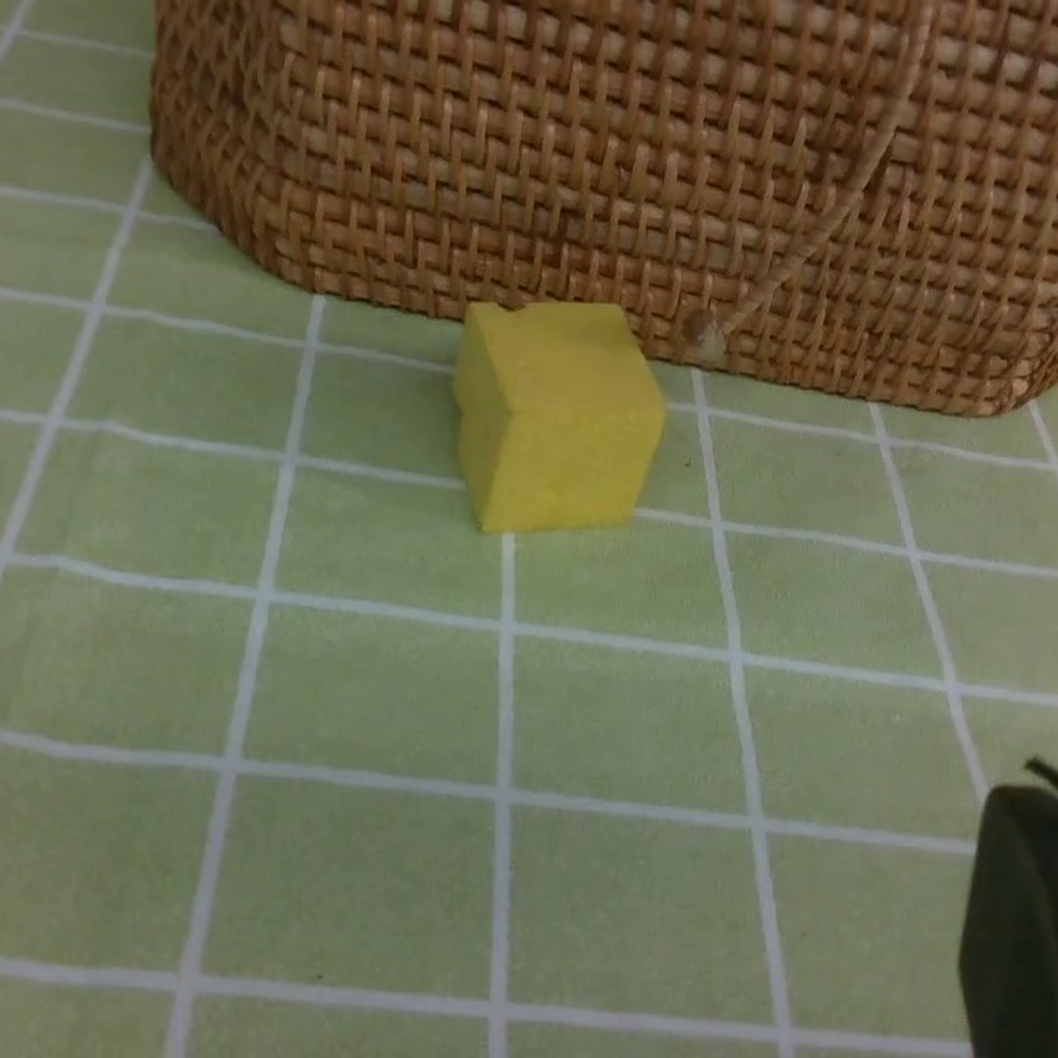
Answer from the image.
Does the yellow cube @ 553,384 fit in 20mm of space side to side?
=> no
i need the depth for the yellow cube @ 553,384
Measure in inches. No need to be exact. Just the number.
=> 11
